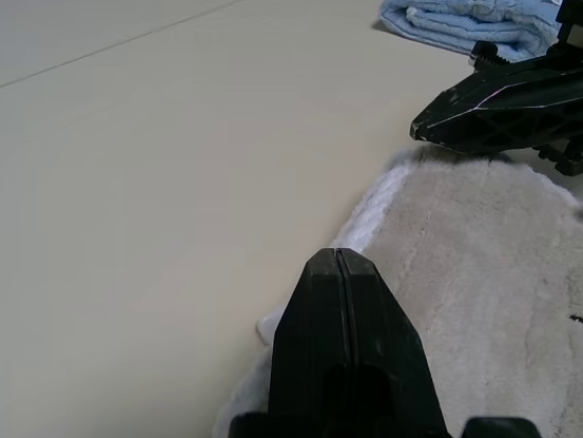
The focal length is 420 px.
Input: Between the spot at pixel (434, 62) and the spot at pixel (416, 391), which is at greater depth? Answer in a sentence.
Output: I'd go with the spot at pixel (434, 62).
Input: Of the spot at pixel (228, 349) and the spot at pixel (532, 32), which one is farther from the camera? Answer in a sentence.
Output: That would be the spot at pixel (532, 32).
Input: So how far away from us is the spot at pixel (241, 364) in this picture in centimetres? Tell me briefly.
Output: Depth: 16.4 cm.
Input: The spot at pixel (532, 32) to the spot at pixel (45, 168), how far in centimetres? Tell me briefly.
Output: approx 38.5 cm
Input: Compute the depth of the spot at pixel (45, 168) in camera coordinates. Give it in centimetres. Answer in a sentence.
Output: I'd say 25.2 cm.
